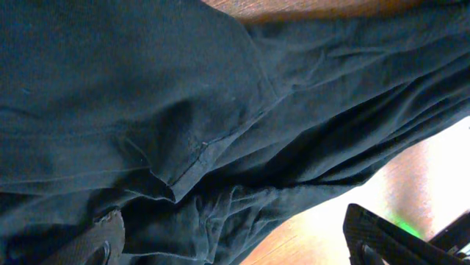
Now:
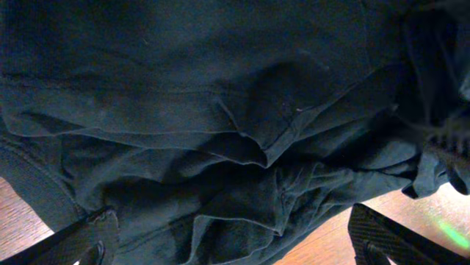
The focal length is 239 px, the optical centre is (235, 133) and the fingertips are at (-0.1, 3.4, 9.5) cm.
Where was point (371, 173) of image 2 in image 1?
[298, 187]
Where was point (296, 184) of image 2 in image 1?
[216, 210]
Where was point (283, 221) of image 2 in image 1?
[209, 248]
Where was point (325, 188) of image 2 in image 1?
[255, 207]
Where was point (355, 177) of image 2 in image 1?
[280, 195]
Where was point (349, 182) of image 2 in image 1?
[275, 200]
